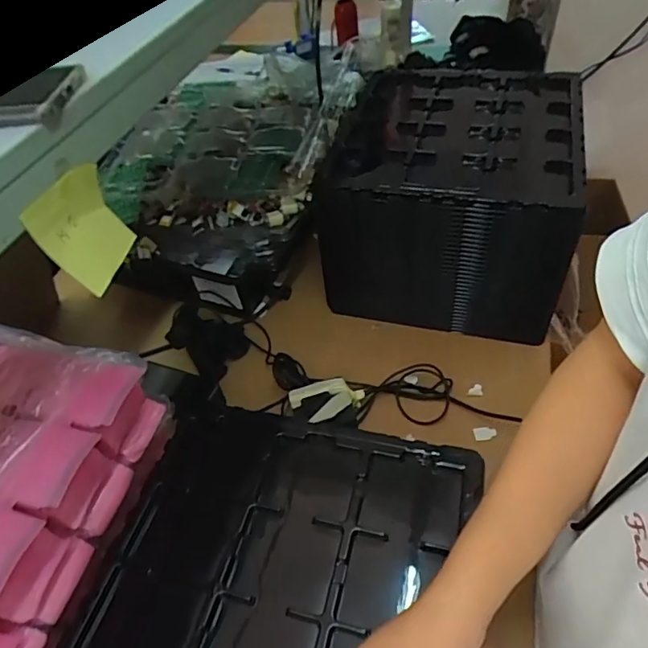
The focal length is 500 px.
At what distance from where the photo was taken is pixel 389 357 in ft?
2.450

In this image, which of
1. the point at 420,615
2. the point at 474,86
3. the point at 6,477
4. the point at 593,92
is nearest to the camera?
the point at 420,615

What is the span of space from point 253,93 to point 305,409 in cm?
63.0

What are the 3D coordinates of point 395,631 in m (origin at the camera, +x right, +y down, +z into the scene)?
(0.048, 0.207, 0.337)

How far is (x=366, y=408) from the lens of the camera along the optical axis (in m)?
0.680

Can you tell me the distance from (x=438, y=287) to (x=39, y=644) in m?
0.628

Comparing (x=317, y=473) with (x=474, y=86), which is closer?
(x=317, y=473)

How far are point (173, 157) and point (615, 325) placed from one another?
68.1cm

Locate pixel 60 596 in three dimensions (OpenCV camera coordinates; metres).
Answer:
(-0.246, 0.254, 0.467)

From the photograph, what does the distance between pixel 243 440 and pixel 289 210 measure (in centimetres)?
35.8

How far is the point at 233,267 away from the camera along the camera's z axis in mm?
786

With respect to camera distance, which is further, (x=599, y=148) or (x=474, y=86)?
(x=599, y=148)

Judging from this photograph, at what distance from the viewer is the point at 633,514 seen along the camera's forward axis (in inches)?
10.77

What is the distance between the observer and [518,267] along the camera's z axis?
0.687 meters

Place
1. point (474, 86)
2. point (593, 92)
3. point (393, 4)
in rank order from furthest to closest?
point (393, 4) > point (593, 92) > point (474, 86)

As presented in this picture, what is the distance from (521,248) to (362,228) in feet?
0.683

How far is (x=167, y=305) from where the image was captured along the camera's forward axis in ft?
2.853

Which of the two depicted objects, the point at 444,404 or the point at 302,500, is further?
the point at 444,404

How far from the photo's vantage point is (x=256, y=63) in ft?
4.848

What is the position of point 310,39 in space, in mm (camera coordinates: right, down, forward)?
(-35, -756, 1329)

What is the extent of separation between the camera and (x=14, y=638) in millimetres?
417

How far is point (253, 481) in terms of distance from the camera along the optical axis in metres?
0.520

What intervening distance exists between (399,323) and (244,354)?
24.9 centimetres
